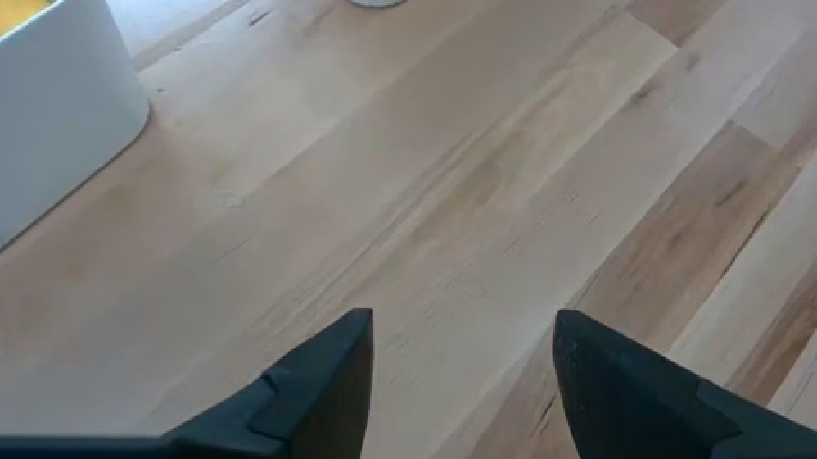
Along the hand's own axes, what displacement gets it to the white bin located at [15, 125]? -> left: 15.7 centimeters, up: 3.1 centimeters, forward: 9.3 centimeters
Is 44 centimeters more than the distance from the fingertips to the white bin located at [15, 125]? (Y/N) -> Y
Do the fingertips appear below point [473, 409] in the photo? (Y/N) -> N
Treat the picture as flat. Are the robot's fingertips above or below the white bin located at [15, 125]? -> below
